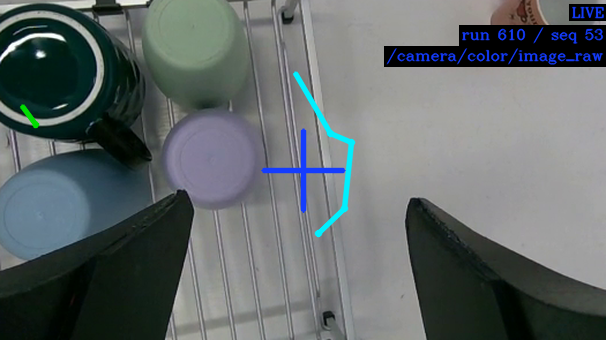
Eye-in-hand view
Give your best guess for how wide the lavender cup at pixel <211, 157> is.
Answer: Roughly 5.7 centimeters
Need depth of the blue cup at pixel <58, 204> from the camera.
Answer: Roughly 24.8 centimeters
